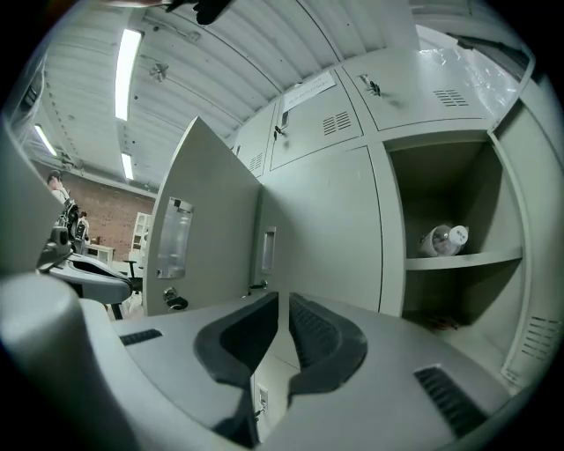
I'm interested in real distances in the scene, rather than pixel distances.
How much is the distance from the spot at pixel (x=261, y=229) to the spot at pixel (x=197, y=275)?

19.1 cm

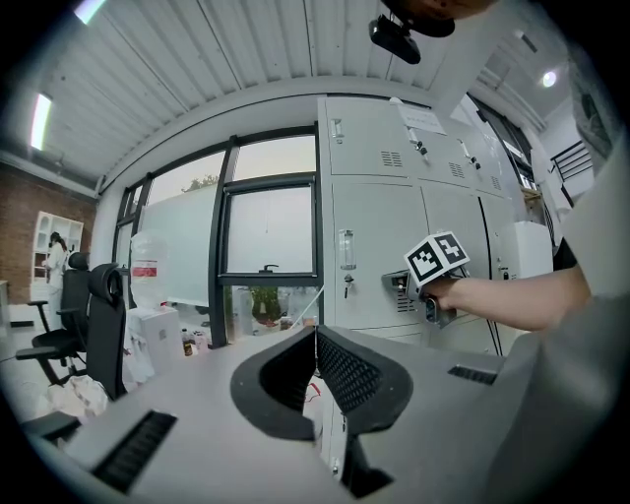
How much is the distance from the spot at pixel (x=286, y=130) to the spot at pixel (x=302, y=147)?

32.2 cm

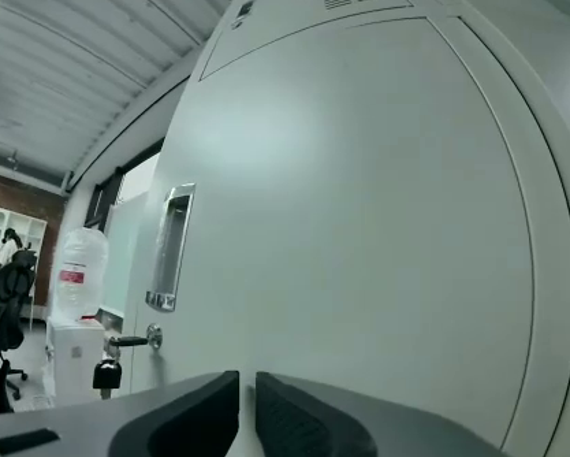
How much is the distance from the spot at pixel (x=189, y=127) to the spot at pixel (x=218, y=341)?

21.1 cm

